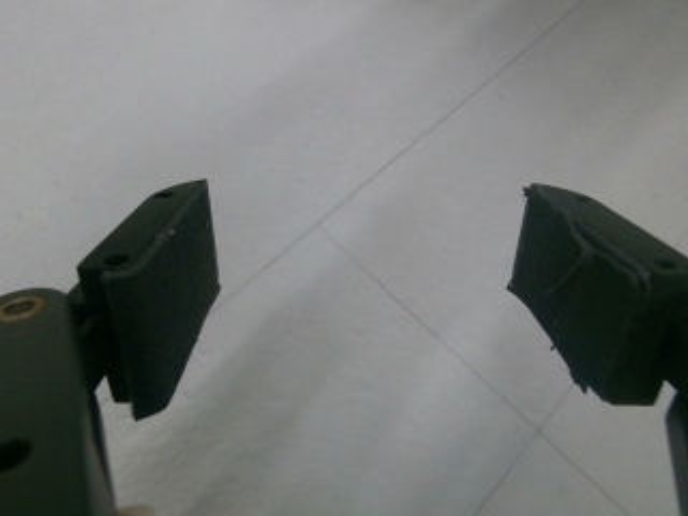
How much distance separates the camera from the point at (151, 239)?
[1] 4cm
[2] 8cm
2
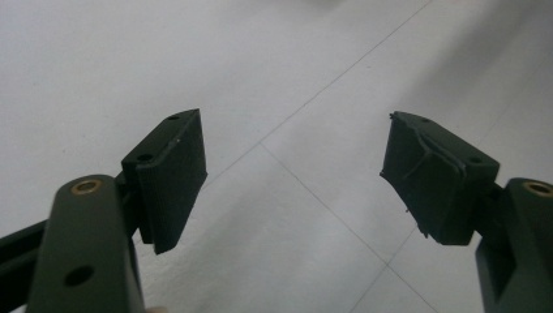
How much distance separates the camera from the point at (457, 90)?
[1] 10cm
[2] 5cm
[3] 19cm
3
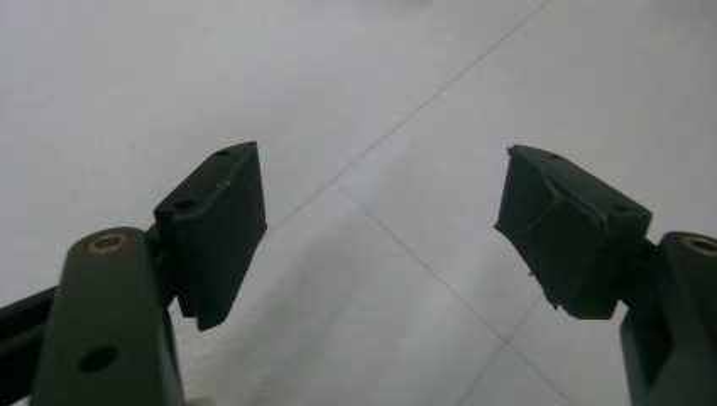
How much distance separates the camera from the point at (75, 132)?
[1] 16cm
[2] 8cm
[3] 11cm
1
